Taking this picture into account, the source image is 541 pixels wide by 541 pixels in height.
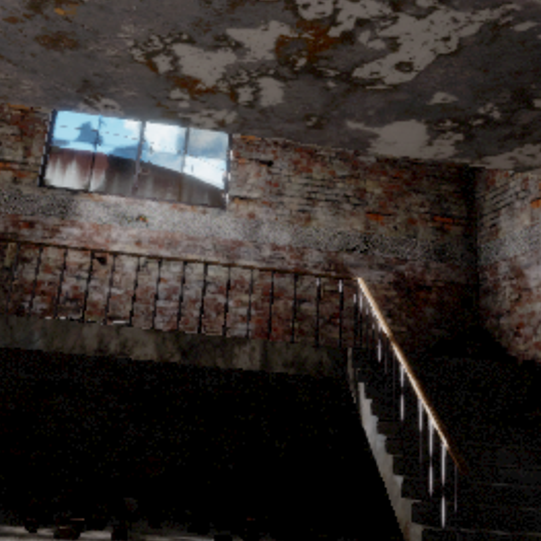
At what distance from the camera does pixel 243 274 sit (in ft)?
29.8

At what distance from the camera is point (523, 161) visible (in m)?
5.30

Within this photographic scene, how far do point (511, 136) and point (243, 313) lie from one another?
494 centimetres

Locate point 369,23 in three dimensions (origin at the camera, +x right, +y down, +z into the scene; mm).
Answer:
(528, -1334, 3367)

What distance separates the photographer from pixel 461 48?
11.7 ft

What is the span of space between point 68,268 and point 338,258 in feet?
12.0

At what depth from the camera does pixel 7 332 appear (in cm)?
688

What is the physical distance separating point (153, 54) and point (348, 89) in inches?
50.6

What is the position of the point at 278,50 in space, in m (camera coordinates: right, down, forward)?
(0.05, -1.31, 3.72)

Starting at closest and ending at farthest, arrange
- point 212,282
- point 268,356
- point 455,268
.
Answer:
point 268,356
point 212,282
point 455,268

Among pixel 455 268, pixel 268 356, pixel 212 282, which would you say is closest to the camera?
pixel 268 356

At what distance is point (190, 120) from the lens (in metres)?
4.90

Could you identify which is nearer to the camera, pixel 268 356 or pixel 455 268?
pixel 268 356

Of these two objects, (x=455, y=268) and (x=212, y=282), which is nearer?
(x=212, y=282)

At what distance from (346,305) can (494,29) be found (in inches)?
243

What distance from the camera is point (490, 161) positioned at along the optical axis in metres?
5.35

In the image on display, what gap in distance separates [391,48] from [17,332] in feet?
16.5

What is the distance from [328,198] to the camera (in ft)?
31.0

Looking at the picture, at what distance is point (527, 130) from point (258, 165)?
5.11 m

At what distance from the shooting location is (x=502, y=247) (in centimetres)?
910

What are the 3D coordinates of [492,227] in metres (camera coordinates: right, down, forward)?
(3.10, -0.69, 9.39)

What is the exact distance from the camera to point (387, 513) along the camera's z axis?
345 inches
